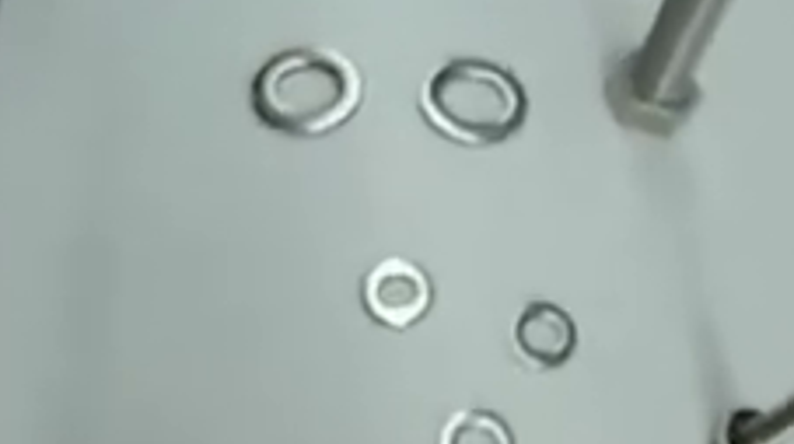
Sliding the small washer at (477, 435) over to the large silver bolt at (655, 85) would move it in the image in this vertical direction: up.
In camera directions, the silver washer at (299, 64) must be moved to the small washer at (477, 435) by 5.5 cm to the right, 10.9 cm down and 5.6 cm back.
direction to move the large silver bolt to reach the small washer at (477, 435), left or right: left
